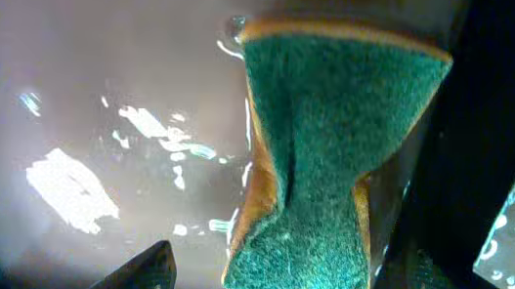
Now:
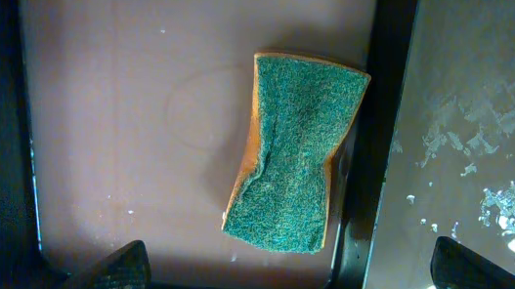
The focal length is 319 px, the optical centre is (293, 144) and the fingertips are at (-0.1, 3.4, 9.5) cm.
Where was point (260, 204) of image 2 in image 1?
[274, 258]
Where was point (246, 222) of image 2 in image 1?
[255, 280]
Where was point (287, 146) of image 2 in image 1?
[308, 183]
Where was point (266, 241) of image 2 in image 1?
out of view
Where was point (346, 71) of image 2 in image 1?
[410, 56]
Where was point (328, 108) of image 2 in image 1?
[375, 126]
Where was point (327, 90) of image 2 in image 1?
[374, 94]
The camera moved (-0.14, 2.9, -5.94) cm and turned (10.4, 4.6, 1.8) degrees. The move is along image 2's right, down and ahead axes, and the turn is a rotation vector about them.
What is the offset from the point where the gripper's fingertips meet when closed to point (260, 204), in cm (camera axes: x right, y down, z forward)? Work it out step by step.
Match in image 1: (274, 258)
Lens distortion: small
With the camera's turn undone = (274, 258) rotated by (-10.4, -4.6, -1.8) degrees = (250, 331)
Shift in y = 331 - 204 = 127 px
Pixels from centre = 331 - 144 = 187 px
Depth = (focal length · move down - pixels from centre · move ahead) / shift = (319 · 2.9 - 187 · (-5.94)) / 127 = (925.1 - (-1110.78)) / 127 = 2035.88 / 127 = 16.0 cm
Right of the camera = (x - centre x) · depth / focal length = (260 - 293) · 16.0 / 319 = -1.7 cm
Down from the camera = (y - centre y) · depth / focal length = (204 - 144) · 16.0 / 319 = 3.0 cm
From the fingertips = (right, down, depth) - fingertips = (-1.7, 3.0, 16.0) - (-0.1, 3.4, 9.5) = (-1.6, -0.4, 6.5) cm
Between the fingers? no
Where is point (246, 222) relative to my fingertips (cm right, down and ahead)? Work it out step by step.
Match in image 1: (255, 280)
Lens distortion: small
With the camera's turn undone = (255, 280) rotated by (-10.4, -4.6, -1.8) degrees = (229, 359)
Shift in y = 359 - 222 = 137 px
Pixels from centre = 359 - 144 = 215 px
Depth = (focal length · move down - pixels from centre · move ahead) / shift = (319 · 2.9 - 215 · (-5.94)) / 137 = (925.1 - (-1277.1)) / 137 = 2202.2 / 137 = 16.1 cm
Right of the camera = (x - centre x) · depth / focal length = (246 - 293) · 16.1 / 319 = -2.4 cm
Down from the camera = (y - centre y) · depth / focal length = (222 - 144) · 16.1 / 319 = 3.9 cm
From the fingertips = (right, down, depth) - fingertips = (-2.4, 3.9, 16.1) - (-0.1, 3.4, 9.5) = (-2.3, 0.5, 6.6) cm
Between the fingers? no
